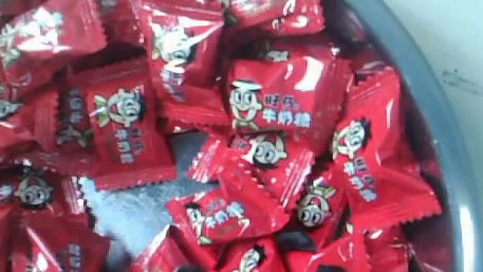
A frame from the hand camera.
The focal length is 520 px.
How wide is the red candy @ column 39, row 42, for grasping purposes, in mm? 19 mm
How far away does the red candy @ column 39, row 42 sit from the point where this was shot, in mm? 158 mm
I need the length of the red candy @ column 39, row 42. (Unit: mm) 34 mm
